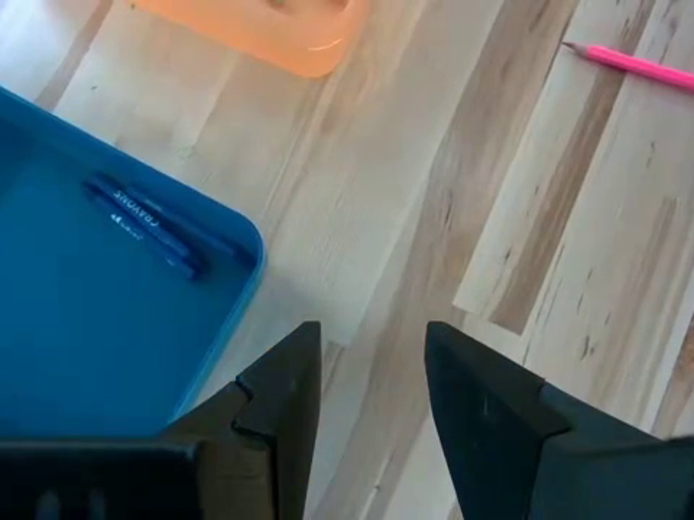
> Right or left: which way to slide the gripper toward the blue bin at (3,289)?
Hmm, left.
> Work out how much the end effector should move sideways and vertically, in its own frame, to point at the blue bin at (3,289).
The gripper should go 20.5cm left and 5.0cm down.
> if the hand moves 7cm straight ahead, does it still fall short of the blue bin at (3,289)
yes
